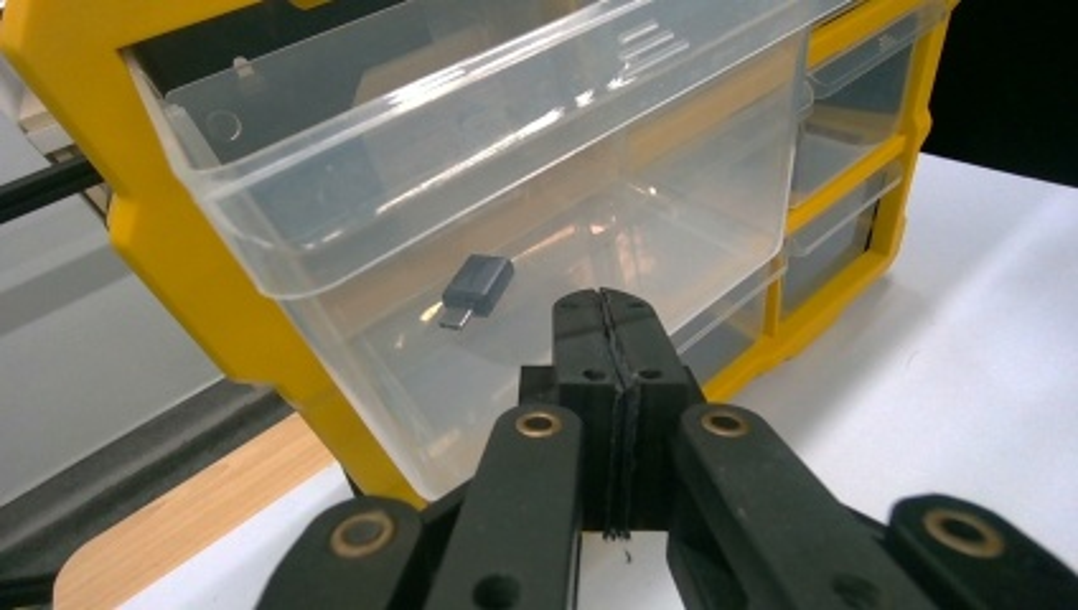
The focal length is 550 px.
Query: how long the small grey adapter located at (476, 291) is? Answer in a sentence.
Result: My estimate is 24 mm.
